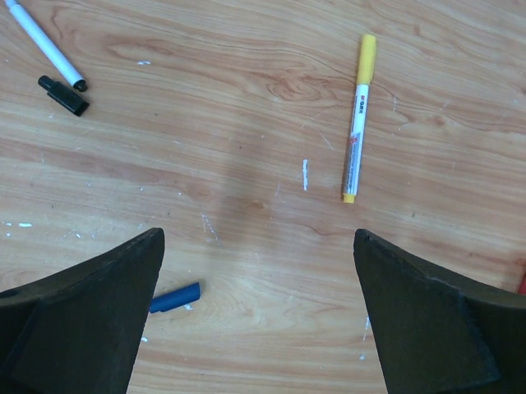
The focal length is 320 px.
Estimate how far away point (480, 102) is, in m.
0.295
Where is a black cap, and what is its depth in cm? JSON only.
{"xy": [66, 98], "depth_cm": 22.9}
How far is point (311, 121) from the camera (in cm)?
26.9
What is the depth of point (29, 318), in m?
0.063
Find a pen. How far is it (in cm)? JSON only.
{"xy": [367, 52], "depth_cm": 26.6}
